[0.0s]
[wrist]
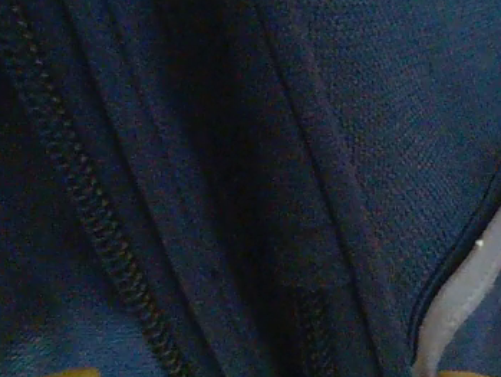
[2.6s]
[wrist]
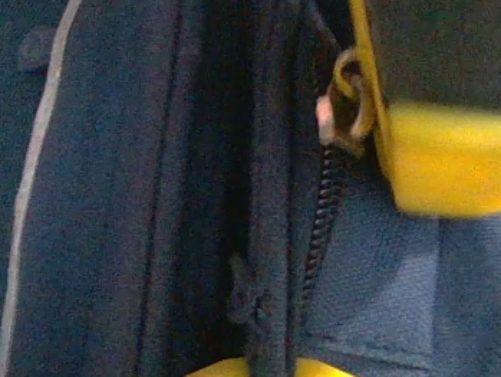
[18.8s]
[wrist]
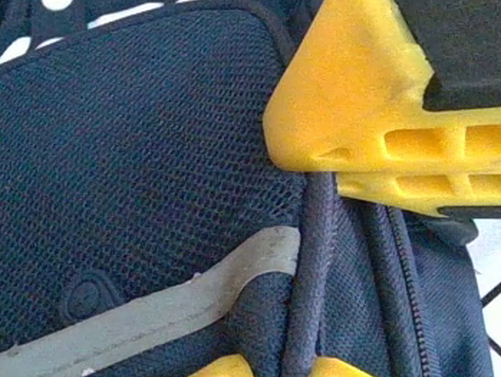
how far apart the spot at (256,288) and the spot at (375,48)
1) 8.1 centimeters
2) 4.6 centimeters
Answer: 2)
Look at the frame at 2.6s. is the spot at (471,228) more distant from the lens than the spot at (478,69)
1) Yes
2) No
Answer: 1)
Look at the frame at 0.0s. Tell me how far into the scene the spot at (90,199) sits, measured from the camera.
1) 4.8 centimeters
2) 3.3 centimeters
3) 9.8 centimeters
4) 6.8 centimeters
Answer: 4)
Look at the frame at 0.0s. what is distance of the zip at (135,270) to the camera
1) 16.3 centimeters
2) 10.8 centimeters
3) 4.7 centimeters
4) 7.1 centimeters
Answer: 4)
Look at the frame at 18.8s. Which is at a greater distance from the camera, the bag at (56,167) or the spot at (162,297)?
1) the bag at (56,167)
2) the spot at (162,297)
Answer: 1)
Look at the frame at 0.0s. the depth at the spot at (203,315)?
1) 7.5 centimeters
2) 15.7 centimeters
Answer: 1)
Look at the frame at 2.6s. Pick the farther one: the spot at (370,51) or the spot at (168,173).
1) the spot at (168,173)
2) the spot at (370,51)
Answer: 1)
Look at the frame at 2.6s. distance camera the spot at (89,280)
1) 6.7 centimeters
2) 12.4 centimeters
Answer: 2)
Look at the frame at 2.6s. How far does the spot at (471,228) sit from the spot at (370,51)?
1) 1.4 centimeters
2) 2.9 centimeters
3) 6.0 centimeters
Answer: 3)
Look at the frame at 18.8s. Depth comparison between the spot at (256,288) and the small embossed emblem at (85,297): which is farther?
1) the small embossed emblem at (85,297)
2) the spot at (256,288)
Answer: 1)
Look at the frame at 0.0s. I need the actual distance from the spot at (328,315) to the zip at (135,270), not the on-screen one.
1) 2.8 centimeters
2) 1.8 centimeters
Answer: 1)
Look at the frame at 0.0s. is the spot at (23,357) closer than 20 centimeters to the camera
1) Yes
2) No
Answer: 1)
